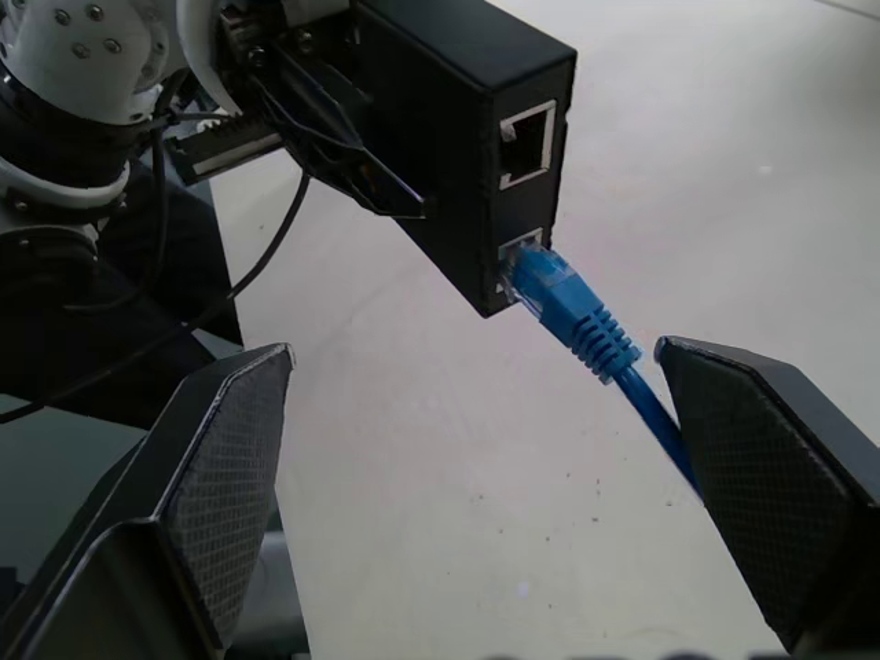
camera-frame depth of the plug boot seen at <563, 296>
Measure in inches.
Approximately 4.3 in.
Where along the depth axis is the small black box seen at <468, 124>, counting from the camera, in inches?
It's roughly 3.9 in from the lens.
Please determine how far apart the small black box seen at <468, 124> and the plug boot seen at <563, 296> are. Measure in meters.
Somewhere around 0.038 m.
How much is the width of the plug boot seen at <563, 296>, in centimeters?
1.2 cm or so.
